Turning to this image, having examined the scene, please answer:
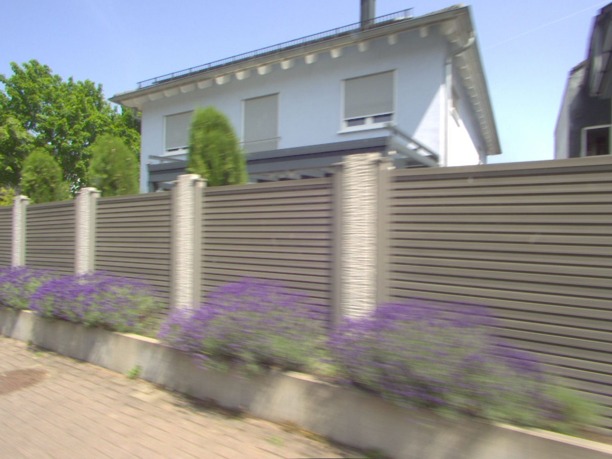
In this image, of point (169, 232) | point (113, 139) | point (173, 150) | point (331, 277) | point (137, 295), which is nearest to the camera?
point (331, 277)

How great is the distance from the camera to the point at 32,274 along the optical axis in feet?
20.3

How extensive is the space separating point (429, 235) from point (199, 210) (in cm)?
271

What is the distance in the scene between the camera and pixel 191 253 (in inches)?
178

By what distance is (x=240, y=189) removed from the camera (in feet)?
13.5

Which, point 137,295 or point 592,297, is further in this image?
point 137,295

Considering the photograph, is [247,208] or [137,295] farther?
[137,295]

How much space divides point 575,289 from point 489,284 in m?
0.53

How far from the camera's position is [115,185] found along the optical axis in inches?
240

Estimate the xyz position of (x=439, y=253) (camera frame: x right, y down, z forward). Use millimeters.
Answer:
(1058, 181, 2911)

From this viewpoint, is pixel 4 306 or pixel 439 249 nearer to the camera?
pixel 439 249

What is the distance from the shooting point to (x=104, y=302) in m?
4.27

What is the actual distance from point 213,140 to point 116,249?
211 cm

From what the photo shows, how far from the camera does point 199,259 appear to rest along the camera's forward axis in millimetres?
4463

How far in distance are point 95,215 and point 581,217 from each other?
19.6 ft

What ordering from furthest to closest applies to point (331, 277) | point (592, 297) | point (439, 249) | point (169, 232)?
1. point (169, 232)
2. point (331, 277)
3. point (439, 249)
4. point (592, 297)

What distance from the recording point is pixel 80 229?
19.5 feet

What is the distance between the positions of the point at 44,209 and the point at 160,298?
349 centimetres

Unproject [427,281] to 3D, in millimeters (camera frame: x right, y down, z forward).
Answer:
(973, 402, 2949)

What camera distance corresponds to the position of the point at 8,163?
20743 millimetres

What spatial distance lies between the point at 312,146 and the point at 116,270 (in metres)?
3.24

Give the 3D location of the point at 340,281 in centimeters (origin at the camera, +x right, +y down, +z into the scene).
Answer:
(31, 45, 336)

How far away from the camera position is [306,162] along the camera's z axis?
558 cm
